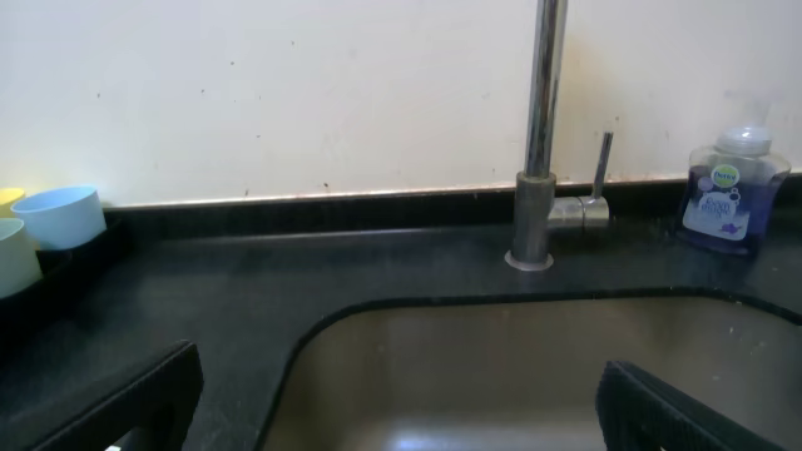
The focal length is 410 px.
Q: Which way in the image should the soap bottle seen at <736, 176> be dragged so it ends up nearer the faucet, right or left?
[1] right
[2] left
A: [2]
Q: Which of the gripper's sides, left or right, faces the faucet from the wrist camera's view?
[1] right
[2] left
A: [1]
Q: If the photo were rotated 180 degrees, which side would the soap bottle seen at <736, 176> end up on, right or left?
[1] right
[2] left
A: [2]
